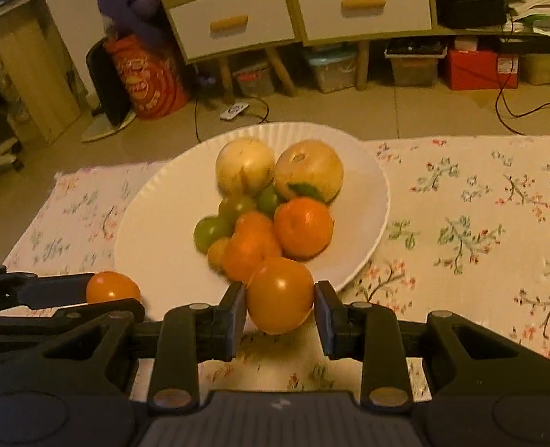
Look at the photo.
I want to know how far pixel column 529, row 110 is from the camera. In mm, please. 800 mm.
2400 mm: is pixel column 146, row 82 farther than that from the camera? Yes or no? No.
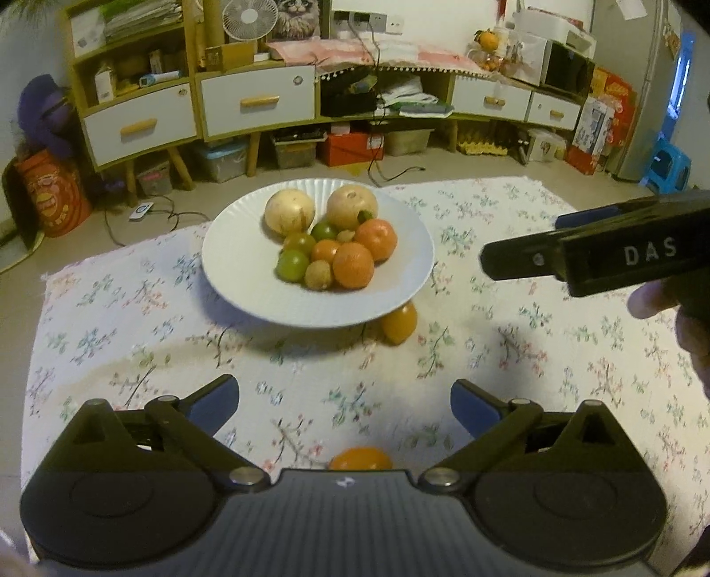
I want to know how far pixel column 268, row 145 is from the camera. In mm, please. 1099 mm.
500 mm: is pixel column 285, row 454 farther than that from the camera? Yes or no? No.
